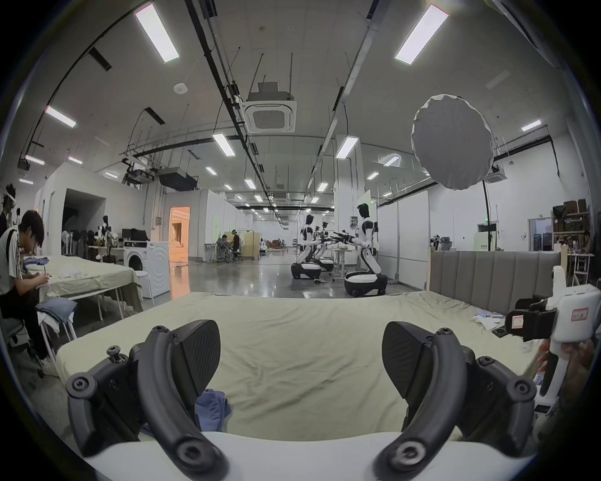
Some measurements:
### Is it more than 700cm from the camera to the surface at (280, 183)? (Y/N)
Y

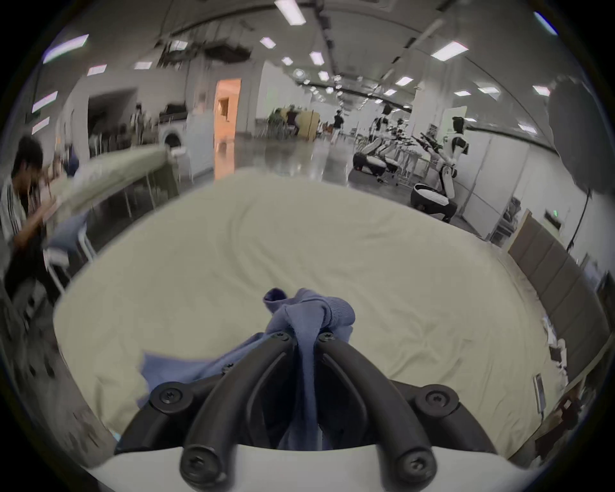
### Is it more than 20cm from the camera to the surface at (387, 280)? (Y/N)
Y

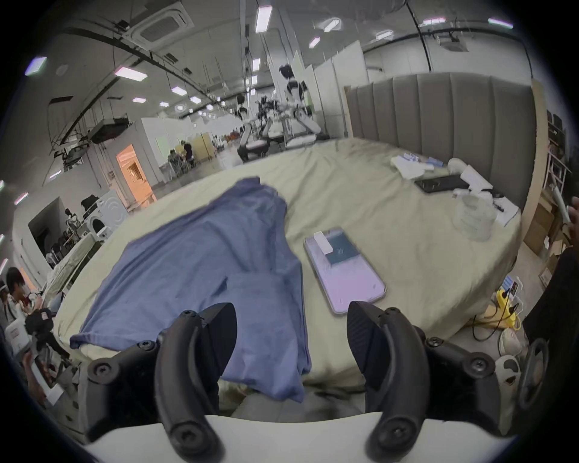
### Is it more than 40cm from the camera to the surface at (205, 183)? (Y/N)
Y

